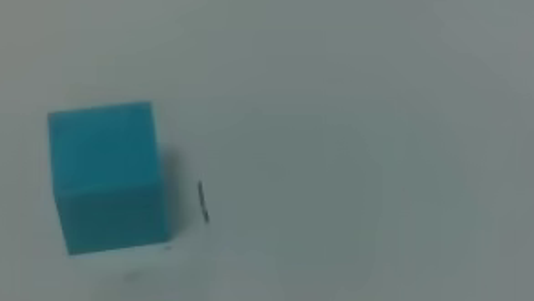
In which direction, left or right, would the blue cube seen at (106, 163) need to slide to be horizontally centred in this wrist-camera image?
Answer: right
Is the blue cube seen at (106, 163) less wide than 7 cm?
Answer: Yes
